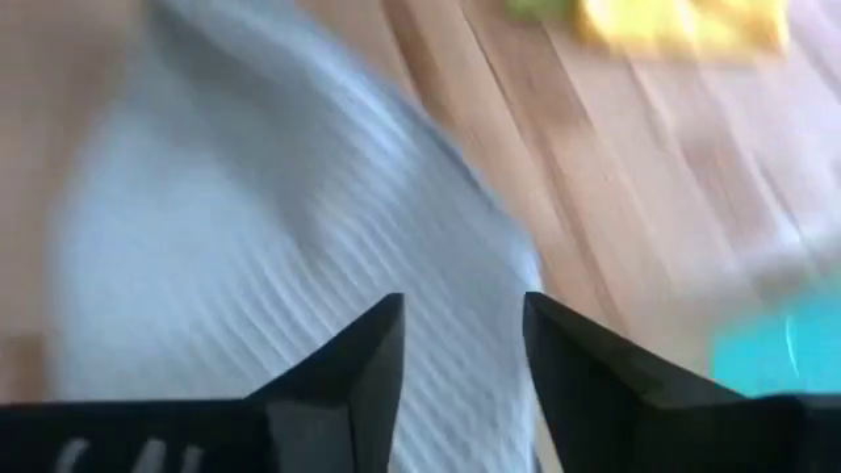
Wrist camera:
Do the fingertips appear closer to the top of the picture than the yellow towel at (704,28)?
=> No.
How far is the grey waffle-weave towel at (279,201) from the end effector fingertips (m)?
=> Something like 0.107 metres.
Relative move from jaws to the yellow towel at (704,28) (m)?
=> To get to the yellow towel at (704,28): 0.165 metres to the right, 0.086 metres up and 0.202 metres forward.
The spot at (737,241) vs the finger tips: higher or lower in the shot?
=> The spot at (737,241) is higher in the shot.
